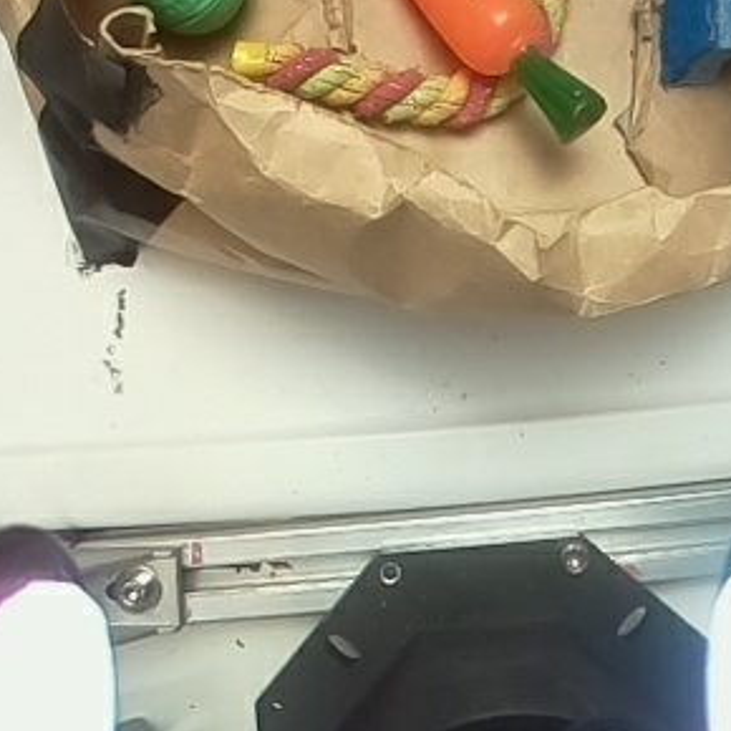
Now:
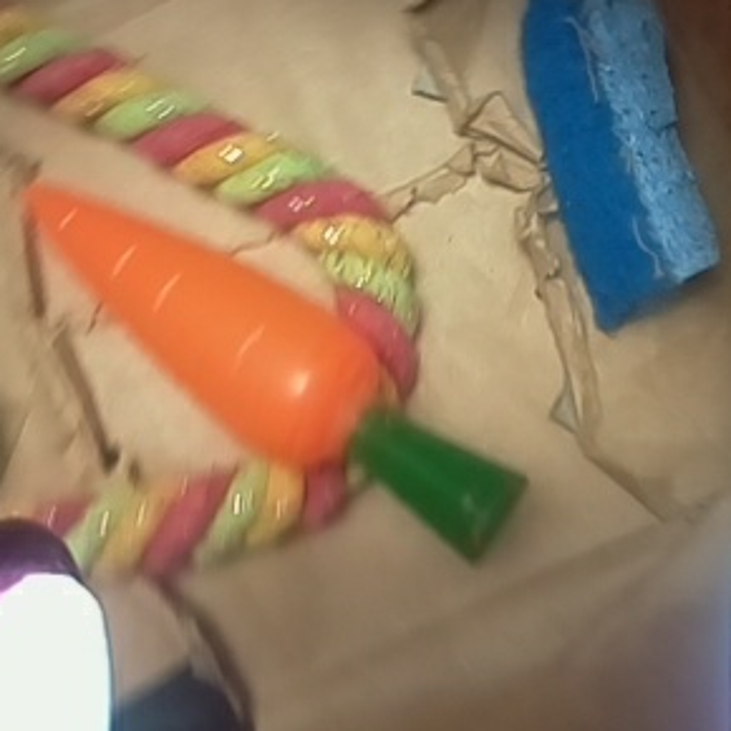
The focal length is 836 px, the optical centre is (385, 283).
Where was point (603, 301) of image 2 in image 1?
[670, 61]
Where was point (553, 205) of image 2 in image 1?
[661, 0]
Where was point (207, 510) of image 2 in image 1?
[404, 90]
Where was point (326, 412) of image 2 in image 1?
[509, 39]
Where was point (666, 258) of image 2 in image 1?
[718, 33]
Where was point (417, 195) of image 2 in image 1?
out of view
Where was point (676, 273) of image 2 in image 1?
[721, 43]
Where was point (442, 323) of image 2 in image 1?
[570, 47]
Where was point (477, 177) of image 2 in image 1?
out of view
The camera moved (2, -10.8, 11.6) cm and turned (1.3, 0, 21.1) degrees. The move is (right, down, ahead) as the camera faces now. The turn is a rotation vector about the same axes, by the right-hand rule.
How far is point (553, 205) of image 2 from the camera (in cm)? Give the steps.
Match in image 1: (661, 0)
Lens distortion: small
Without the rotation = (661, 0) rotated by (-1.3, 0, -21.1) degrees = (543, -59)
Shift in y = -59 − 205 = -264 px
Pixels from centre = -59 − 283 = -342 px
Depth = (focal length × move down − pixels from centre × move ahead) / shift = (836 × (-10.8) − (-342) × 11.6) / (-264) = (-9028.8 − (-3967.2)) / (-264) = -5061.6 / (-264) = 19.2 cm
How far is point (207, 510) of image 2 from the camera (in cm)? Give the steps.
Match in image 1: (404, 90)
Lens distortion: small
Without the rotation = (404, 90) rotated by (-1.3, 0, -21.1) degrees = (337, 116)
Shift in y = 116 − 510 = -394 px
Pixels from centre = 116 − 283 = -167 px
Depth = (focal length × move down − pixels from centre × move ahead) / shift = (836 × (-10.8) − (-167) × 11.6) / (-394) = (-9028.8 − (-1937.2)) / (-394) = -7091.6 / (-394) = 18.0 cm
